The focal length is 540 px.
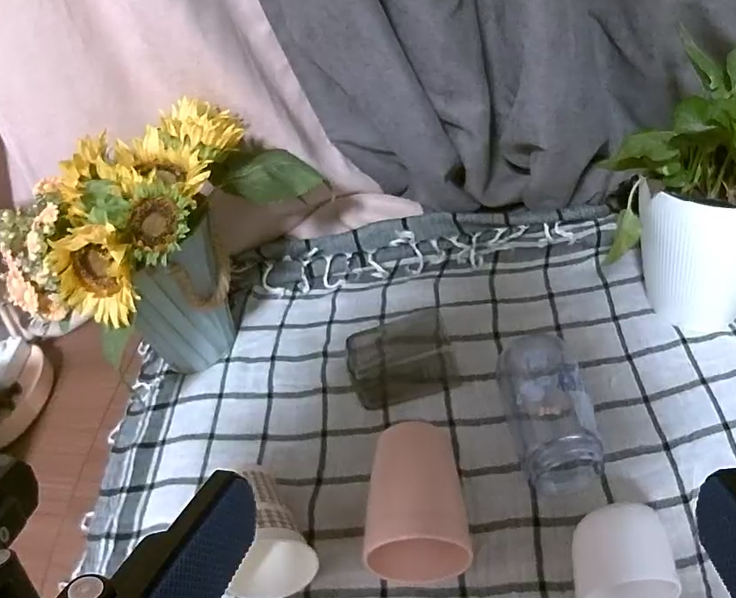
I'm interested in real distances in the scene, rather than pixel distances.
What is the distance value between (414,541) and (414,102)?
1.368 feet

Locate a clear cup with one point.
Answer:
(552,414)

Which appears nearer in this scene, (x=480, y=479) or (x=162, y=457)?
(x=480, y=479)

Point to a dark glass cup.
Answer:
[402,357]

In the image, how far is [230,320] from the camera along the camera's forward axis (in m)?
0.62

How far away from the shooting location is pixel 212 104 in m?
0.55

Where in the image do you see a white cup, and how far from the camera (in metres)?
(624, 559), 0.270 metres

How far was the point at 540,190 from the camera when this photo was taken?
23.07 inches

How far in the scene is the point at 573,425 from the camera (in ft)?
1.19

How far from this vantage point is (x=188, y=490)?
0.47 m

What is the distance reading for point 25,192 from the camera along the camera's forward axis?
697 millimetres

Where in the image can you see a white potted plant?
(710, 252)

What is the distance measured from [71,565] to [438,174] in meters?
0.58

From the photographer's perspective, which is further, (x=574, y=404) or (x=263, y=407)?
(x=263, y=407)

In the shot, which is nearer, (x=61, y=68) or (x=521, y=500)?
(x=521, y=500)

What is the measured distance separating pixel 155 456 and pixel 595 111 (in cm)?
58.4

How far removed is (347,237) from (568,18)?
1.209 ft

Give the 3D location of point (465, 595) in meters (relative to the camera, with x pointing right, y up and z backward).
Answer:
(0.061, -0.211, -0.338)

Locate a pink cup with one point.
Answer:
(417,515)

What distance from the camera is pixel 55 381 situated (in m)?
0.67

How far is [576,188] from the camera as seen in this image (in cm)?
59.2

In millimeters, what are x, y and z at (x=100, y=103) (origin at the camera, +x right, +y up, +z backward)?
(-323, 225, -550)
